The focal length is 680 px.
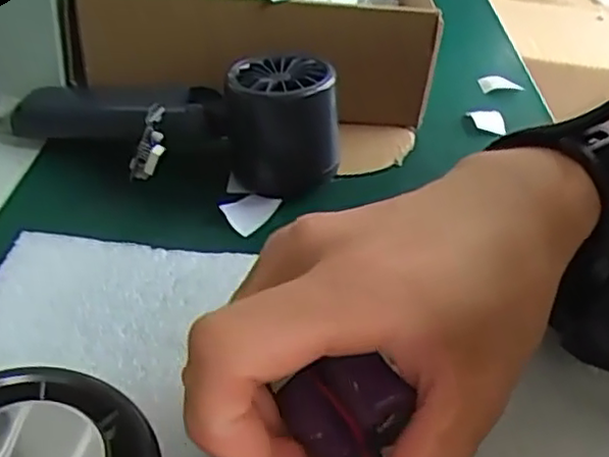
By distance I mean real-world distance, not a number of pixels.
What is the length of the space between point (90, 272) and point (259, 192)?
0.101 m

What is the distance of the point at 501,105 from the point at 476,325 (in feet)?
1.040

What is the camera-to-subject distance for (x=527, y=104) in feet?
1.532

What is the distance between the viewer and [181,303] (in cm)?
26.3

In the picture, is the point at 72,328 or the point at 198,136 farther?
the point at 198,136

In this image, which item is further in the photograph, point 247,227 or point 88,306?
point 247,227

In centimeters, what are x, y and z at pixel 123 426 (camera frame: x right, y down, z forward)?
(-4.3, 4.7, 16.3)

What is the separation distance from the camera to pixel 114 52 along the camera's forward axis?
0.393 m

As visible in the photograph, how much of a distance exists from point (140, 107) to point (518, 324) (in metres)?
0.231

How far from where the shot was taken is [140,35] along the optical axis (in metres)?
0.381

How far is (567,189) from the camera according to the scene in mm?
220

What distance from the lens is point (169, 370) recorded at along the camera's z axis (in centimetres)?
23.8

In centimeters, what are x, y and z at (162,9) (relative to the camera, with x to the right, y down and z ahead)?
(-7.5, -11.6, 36.2)

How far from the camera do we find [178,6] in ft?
1.185

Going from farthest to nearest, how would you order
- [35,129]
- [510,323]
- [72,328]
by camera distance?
1. [35,129]
2. [72,328]
3. [510,323]

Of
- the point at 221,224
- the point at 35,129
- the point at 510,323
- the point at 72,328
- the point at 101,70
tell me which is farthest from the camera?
the point at 101,70

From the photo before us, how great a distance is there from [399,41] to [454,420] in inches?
10.79

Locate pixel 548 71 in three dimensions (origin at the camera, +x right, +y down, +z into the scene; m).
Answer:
(0.244, -0.157, 0.681)

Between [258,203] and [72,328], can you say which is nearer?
[72,328]

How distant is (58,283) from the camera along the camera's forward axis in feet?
0.862

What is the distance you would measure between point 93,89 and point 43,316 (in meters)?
0.166

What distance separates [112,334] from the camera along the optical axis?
248 millimetres
